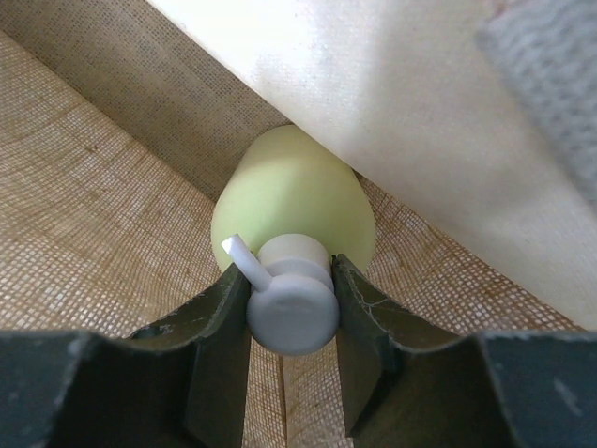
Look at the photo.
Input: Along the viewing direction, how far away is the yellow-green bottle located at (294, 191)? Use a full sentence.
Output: By my estimate, the yellow-green bottle located at (294, 191) is 14.8 cm from the camera.
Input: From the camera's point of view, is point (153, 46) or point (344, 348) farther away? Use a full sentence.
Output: Given point (344, 348) and point (153, 46), the farther one from the lens is point (153, 46).
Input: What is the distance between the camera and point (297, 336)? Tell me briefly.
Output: Point (297, 336) sits 11.4 cm from the camera.
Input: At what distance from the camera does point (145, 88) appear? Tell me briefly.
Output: Point (145, 88) has a depth from the camera of 23.9 cm.
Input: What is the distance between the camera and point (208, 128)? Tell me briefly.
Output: From the lens, point (208, 128) is about 25.3 cm away.
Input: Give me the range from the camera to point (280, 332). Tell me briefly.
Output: The camera is separated from point (280, 332) by 11.3 cm.
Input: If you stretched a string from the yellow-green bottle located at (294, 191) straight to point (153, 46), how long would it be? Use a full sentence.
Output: The yellow-green bottle located at (294, 191) and point (153, 46) are 15.4 cm apart.
